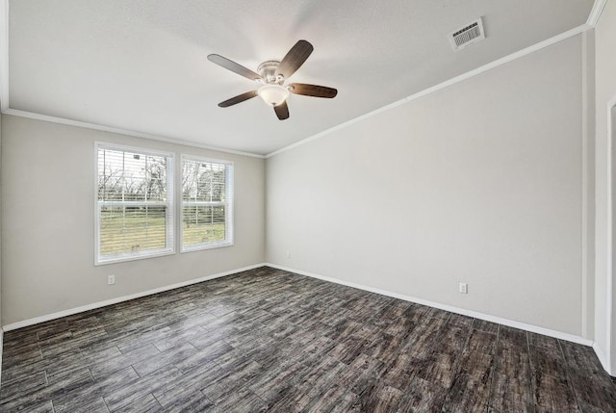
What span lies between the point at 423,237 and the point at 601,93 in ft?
7.06

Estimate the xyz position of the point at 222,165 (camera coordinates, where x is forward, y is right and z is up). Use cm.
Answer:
(493, -172, 83)

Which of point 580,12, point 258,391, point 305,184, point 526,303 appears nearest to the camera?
point 258,391

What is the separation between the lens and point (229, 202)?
5.05 metres

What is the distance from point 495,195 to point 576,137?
2.84 feet

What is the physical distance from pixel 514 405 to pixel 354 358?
3.75 feet

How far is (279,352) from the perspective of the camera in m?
2.32

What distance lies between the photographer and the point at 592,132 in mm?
2367

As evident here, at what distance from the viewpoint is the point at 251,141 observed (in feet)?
15.0

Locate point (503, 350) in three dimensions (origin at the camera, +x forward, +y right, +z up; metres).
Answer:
(2.34, 1.87, -1.38)

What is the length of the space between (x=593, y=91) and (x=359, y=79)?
7.42 feet

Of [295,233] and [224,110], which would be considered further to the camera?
[295,233]

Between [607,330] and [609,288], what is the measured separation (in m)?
0.37

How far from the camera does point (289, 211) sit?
5148mm

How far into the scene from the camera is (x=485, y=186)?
2.95m

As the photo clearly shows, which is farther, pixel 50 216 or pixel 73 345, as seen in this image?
pixel 50 216

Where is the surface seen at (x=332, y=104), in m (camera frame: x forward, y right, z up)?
(3.45, 0.35, 1.44)

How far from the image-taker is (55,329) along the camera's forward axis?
2777 mm

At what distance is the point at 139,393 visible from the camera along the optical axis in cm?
183

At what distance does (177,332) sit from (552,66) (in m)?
4.93

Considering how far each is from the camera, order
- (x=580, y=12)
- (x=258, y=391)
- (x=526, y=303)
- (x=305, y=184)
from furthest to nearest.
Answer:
(x=305, y=184) → (x=526, y=303) → (x=580, y=12) → (x=258, y=391)

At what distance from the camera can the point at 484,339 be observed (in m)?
2.54
